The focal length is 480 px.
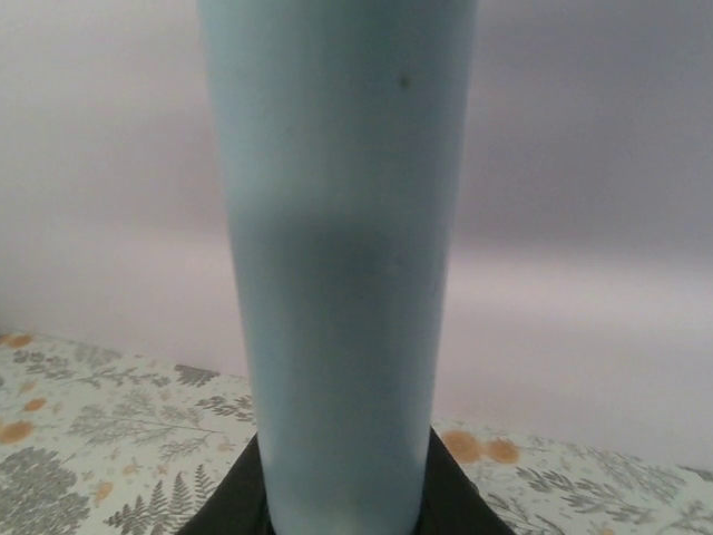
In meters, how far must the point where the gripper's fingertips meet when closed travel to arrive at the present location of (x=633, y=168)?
0.327

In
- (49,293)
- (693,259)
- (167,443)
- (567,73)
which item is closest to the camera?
(567,73)

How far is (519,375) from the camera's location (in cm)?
44.5

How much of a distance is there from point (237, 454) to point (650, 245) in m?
0.373

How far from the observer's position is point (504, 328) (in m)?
0.426

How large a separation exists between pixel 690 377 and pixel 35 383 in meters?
0.667

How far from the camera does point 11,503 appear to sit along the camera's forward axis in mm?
410

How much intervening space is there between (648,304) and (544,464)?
17.5 cm

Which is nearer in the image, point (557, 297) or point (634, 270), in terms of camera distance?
point (634, 270)

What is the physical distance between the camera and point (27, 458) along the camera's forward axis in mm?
450

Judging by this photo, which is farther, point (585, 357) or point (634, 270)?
point (585, 357)

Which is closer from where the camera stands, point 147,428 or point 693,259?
point 693,259

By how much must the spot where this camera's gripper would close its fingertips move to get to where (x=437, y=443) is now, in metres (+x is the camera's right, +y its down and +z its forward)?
(0.015, -0.005, -0.014)

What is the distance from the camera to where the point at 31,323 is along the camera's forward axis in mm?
618

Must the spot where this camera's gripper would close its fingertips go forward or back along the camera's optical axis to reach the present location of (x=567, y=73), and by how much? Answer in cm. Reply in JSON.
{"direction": "forward", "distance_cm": 22.5}

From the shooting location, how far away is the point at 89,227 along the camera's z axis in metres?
0.504

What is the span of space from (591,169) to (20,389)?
623mm

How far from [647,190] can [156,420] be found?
49.2 cm

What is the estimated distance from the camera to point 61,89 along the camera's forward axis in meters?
0.430

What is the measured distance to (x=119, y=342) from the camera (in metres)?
0.584

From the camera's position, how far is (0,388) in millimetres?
535

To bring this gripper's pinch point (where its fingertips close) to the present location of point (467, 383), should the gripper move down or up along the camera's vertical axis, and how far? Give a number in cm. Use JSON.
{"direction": "down", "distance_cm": 7.8}

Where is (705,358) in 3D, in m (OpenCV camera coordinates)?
(0.279, 0.073, 0.389)

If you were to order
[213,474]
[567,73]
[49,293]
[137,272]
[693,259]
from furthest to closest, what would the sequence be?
[49,293], [137,272], [693,259], [567,73], [213,474]

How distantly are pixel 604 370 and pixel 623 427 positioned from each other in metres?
0.067

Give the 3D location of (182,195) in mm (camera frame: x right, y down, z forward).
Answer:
(-167, -68, 450)

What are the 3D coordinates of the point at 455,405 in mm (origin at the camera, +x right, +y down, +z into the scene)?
(99, 139, 484)
